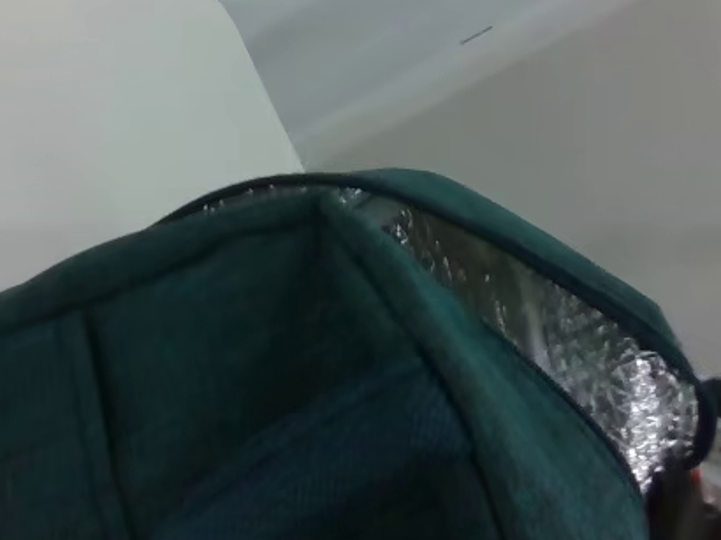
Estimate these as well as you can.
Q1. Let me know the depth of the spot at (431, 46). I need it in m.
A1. 1.21

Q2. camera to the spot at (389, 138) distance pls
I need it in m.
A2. 1.54

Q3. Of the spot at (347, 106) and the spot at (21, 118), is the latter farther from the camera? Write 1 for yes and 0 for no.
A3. 0

